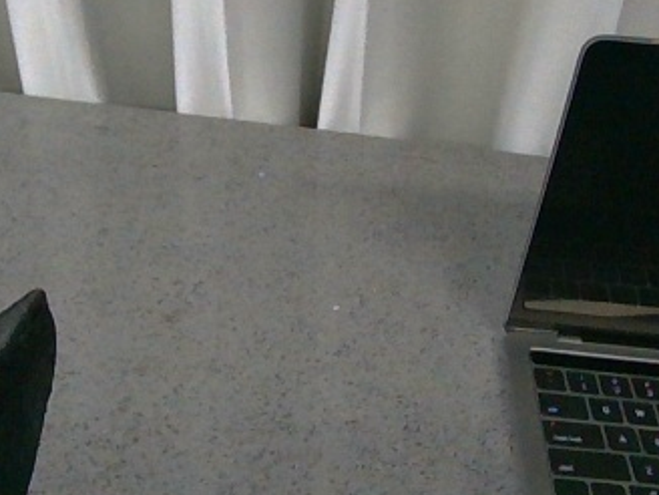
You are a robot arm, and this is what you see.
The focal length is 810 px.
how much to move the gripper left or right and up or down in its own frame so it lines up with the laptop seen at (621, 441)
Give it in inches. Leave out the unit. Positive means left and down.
-6.3, 10.8
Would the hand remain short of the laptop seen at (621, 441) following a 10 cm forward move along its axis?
yes
